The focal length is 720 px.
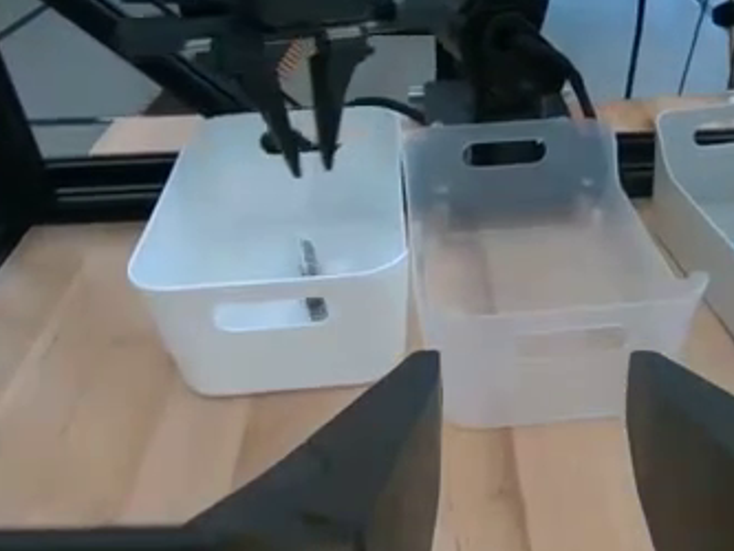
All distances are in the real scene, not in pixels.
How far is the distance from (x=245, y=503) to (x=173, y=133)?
63.8 cm

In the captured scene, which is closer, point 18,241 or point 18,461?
point 18,461

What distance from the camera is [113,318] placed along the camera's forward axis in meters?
0.471

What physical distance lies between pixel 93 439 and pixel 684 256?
358 millimetres

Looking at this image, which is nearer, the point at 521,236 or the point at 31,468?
the point at 31,468

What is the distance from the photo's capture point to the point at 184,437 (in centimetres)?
38.5

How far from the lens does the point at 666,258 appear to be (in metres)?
0.462

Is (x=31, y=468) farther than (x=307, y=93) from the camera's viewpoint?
No

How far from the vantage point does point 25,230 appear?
561mm

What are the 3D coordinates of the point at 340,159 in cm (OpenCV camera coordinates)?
(-1.7, -8.1, 51.0)

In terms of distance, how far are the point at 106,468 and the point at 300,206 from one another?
0.225 meters

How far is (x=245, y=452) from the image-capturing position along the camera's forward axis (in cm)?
37.1

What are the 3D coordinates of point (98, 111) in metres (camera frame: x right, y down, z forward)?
(-0.978, -0.610, 2.801)

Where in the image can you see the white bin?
[270, 278]

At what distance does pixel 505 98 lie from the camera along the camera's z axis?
494 mm

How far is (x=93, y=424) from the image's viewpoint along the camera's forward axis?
1.310 ft

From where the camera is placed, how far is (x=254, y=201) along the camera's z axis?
0.523 metres

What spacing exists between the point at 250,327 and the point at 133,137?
14.32 inches
